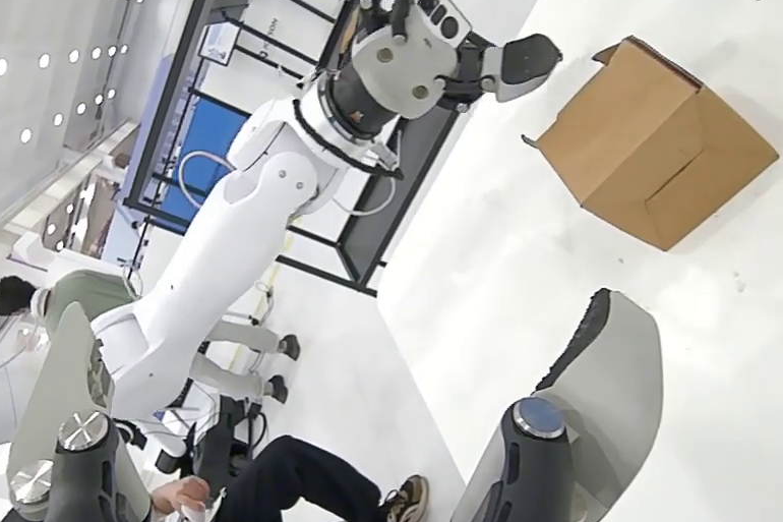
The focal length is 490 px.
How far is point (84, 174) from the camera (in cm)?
568.7
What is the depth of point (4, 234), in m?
5.186
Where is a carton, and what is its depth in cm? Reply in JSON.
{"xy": [657, 147], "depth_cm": 26.8}
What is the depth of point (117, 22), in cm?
562.3
